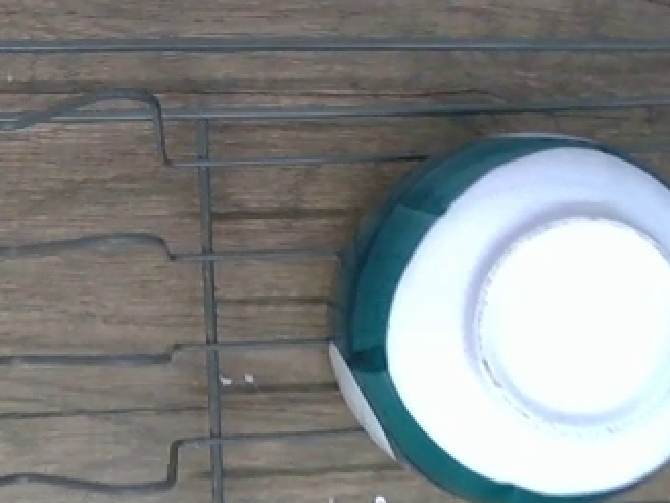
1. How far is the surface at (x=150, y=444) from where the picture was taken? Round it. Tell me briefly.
About 27 cm.
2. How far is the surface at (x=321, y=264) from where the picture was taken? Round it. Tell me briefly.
About 28 cm.
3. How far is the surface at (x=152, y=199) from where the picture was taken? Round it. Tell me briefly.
About 28 cm.
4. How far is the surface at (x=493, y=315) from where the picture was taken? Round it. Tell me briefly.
About 21 cm.
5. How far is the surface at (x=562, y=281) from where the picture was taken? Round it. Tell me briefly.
About 21 cm.
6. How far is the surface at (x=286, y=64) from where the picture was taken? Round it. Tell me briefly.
About 29 cm.
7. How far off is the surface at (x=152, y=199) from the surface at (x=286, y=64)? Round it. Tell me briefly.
Around 7 cm, point to point.
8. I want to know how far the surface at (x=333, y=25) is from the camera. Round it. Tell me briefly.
Somewhere near 29 cm.
